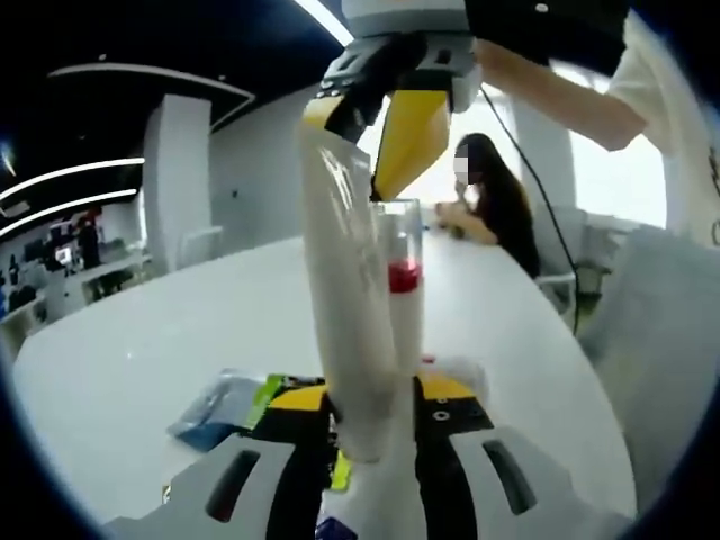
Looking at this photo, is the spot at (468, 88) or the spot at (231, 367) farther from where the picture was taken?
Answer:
The spot at (231, 367) is the farther one.
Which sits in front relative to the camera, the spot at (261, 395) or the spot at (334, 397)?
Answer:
The spot at (334, 397), I think.
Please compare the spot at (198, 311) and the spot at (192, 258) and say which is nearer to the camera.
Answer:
The nearer one is the spot at (198, 311).
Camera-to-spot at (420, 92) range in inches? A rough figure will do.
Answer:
3 inches from the camera.
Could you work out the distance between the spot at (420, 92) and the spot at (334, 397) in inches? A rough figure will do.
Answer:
That's roughly 5 inches.
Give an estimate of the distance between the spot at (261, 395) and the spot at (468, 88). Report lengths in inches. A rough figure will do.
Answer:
Around 11 inches.
